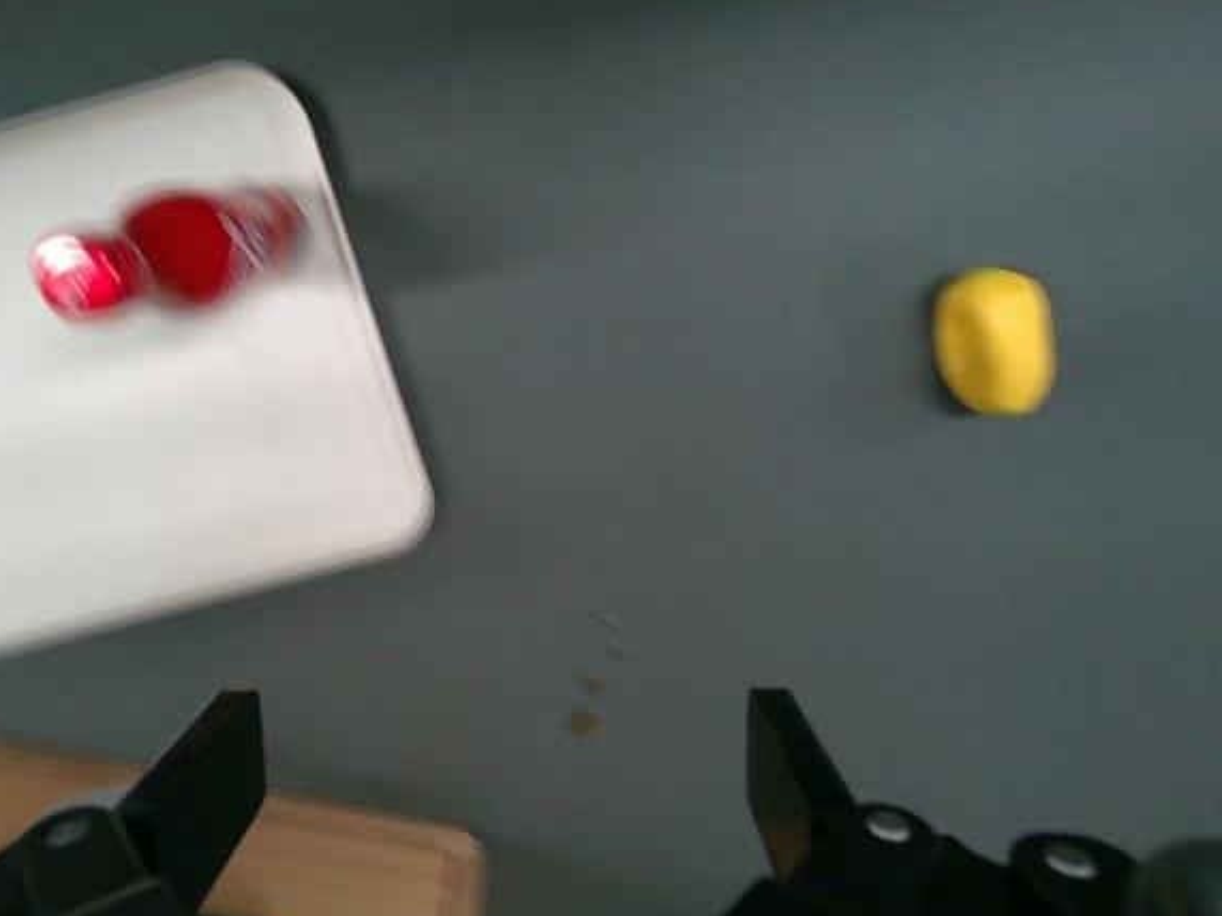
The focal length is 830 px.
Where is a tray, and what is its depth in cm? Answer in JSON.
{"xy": [110, 489], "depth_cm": 46.2}
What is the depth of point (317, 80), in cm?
40.6
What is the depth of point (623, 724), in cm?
52.3
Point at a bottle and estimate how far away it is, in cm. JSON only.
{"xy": [176, 251], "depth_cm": 28.1}
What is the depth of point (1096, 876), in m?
0.085
